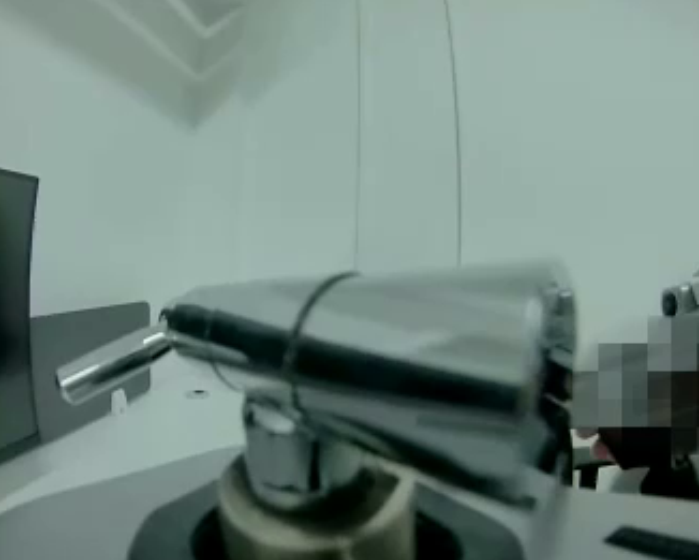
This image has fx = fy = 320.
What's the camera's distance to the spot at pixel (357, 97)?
~95.1 cm
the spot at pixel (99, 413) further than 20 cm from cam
yes
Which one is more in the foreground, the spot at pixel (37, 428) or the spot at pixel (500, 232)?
the spot at pixel (37, 428)
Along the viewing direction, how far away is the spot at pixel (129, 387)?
~63.8 cm
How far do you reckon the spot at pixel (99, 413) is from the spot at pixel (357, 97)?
~110.8 cm
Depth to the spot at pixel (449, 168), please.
~91.9 cm
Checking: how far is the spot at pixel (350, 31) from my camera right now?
~95.1 cm
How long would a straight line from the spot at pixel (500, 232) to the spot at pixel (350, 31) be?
~82.8 cm
